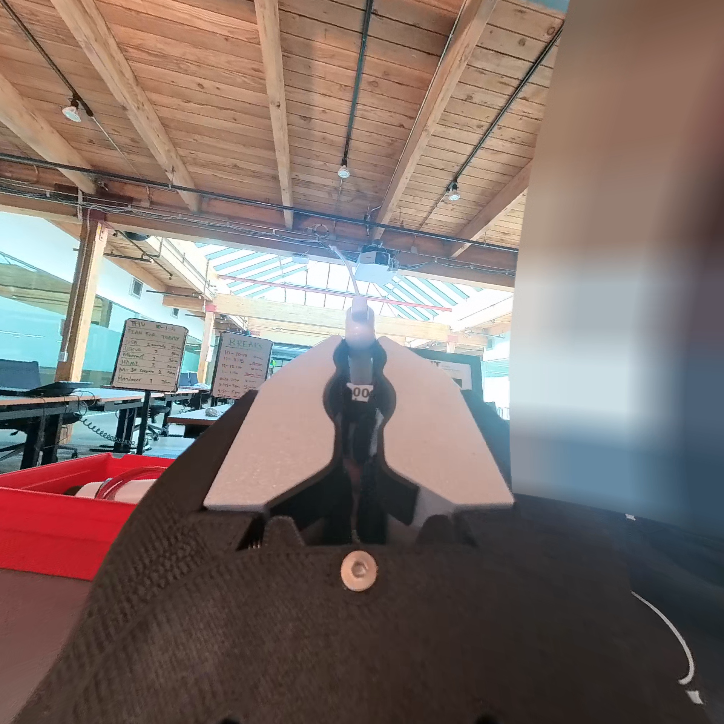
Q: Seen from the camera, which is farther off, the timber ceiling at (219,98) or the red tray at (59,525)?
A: The timber ceiling is farther.
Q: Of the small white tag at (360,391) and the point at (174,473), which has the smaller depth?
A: The point at (174,473) is closer to the camera.
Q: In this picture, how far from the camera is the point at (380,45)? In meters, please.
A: It's 2.175 m away.
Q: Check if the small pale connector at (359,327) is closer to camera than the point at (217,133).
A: yes
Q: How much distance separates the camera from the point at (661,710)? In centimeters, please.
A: Depth: 3.8 cm.
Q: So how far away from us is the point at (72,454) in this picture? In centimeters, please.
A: I'd say 330.5 cm.
